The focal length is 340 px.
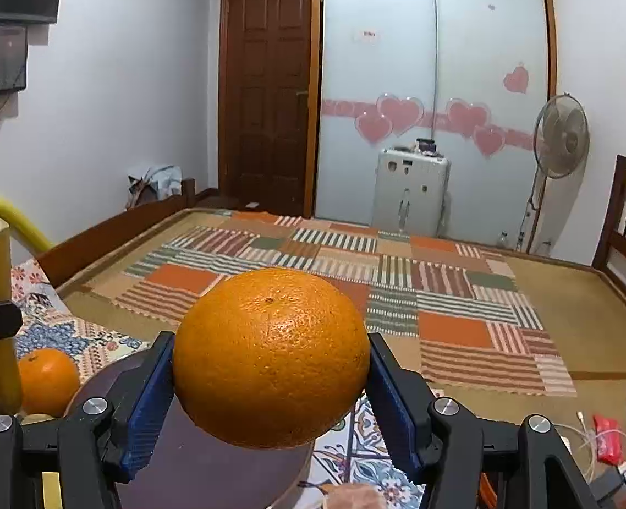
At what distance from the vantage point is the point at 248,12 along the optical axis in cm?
225.5

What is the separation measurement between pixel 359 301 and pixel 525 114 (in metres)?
1.77

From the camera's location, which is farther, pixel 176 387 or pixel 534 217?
pixel 534 217

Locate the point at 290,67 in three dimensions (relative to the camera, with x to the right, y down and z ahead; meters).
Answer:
(-0.140, -1.466, 2.397)

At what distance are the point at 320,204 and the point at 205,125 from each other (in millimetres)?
1307

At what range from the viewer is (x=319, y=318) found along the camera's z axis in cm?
9.1

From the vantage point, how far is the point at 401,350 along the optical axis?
64.7 centimetres

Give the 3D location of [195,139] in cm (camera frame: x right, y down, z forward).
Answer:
(-92.3, -93.1, 251.3)

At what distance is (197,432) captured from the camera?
225mm

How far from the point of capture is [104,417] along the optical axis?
62 millimetres

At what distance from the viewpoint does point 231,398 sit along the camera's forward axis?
7.9cm

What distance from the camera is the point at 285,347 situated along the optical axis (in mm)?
83

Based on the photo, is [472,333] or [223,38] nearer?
[472,333]

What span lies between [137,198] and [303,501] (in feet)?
6.29

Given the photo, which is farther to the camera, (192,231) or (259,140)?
(259,140)

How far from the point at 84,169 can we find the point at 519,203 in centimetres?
251.0

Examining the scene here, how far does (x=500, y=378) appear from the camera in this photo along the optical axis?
1.878 ft
